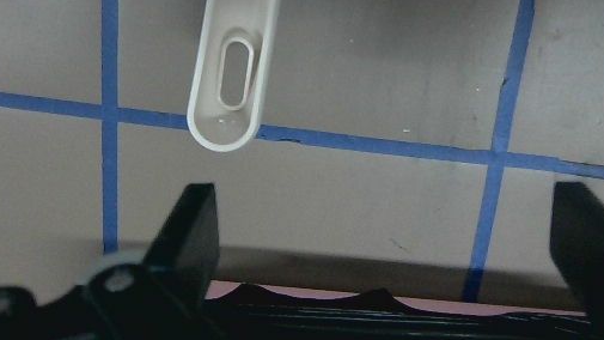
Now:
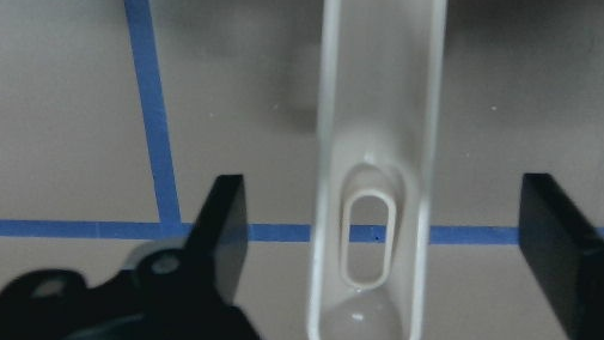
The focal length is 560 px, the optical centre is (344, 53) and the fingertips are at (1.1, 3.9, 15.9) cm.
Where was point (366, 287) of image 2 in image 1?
[231, 109]
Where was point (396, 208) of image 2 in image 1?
[254, 54]
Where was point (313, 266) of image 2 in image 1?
[193, 83]
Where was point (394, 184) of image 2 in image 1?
[255, 41]
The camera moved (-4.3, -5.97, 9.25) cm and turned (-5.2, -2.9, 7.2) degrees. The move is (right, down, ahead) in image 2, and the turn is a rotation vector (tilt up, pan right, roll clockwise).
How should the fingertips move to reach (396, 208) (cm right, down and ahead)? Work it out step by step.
Same point in image 1: (254, 54)
Lens distortion: small
With the camera's turn undone = (254, 54) rotated by (5.2, 2.9, -7.2) degrees = (280, 13)
Shift in y = 13 − 208 = -195 px
Pixels from centre = 13 − 53 = -40 px
Depth = (focal length × move down − pixels from centre × move ahead) / shift = (560 × (-5.97) − (-40) × 9.25) / (-195) = (-3343.2 − (-370)) / (-195) = -2973.2 / (-195) = 15.2 cm
Right of the camera = (x − centre x) × depth / focal length = (396 − 344) × 15.2 / 560 = 1.4 cm
Down from the camera = (y − centre y) × depth / focal length = (208 − 53) × 15.2 / 560 = 4.2 cm
Offset = (right, down, depth) − fingertips = (1.4, 4.2, 15.2) − (1.1, 3.9, 15.9) = (0.3, 0.3, -0.7) cm
Between the fingers? yes
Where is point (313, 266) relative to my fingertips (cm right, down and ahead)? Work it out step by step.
Same point in image 1: (193, 83)
Lens distortion: small
With the camera's turn undone = (193, 83) rotated by (5.2, 2.9, -7.2) degrees = (225, 49)
Shift in y = 49 − 266 = -217 px
Pixels from centre = 49 − 53 = -4 px
Depth = (focal length × move down − pixels from centre × move ahead) / shift = (560 × (-5.97) − (-4) × 9.25) / (-217) = (-3343.2 − (-37)) / (-217) = -3306.2 / (-217) = 15.2 cm
Right of the camera = (x − centre x) × depth / focal length = (313 − 344) × 15.2 / 560 = -0.8 cm
Down from the camera = (y − centre y) × depth / focal length = (266 − 53) × 15.2 / 560 = 5.8 cm
Offset = (right, down, depth) − fingertips = (-0.8, 5.8, 15.2) − (1.1, 3.9, 15.9) = (-1.9, 1.9, -0.7) cm
Between the fingers? maybe
